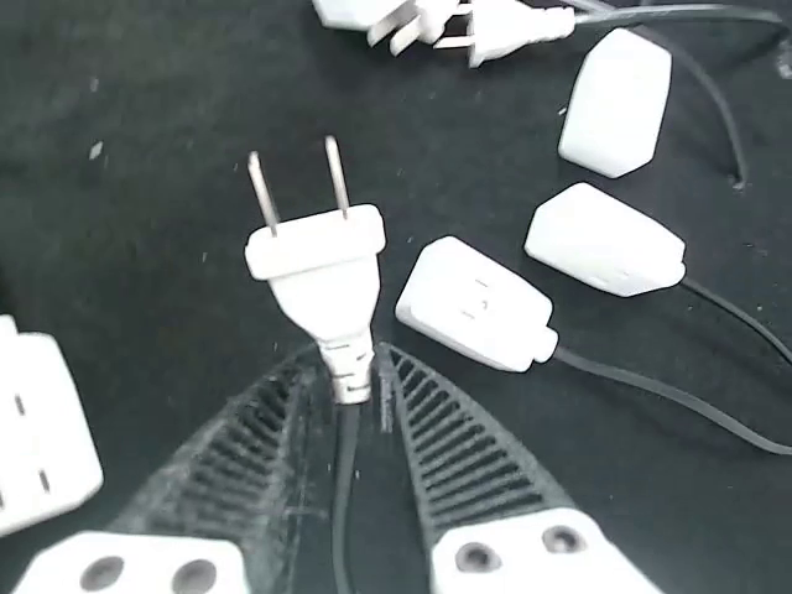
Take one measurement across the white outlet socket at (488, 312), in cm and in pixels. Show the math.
Physical size ≈ 5.7 cm
Endpoints: (412, 271), (555, 348)
Apparent size = √((555 − 412)² + (348 − 271)²) = 162 px
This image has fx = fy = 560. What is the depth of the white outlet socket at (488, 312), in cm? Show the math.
Distance from the camera = focal length × physical size / apparent size = 560 × 5.7 / 162 = 19.7 cm
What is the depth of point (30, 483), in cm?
15.3
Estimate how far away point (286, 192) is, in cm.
19.5
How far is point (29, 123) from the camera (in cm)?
17.8
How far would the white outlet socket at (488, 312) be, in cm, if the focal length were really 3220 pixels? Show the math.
Distance from the camera = focal length × physical size / apparent size = 3220 × 5.7 / 162 = 113.3 cm
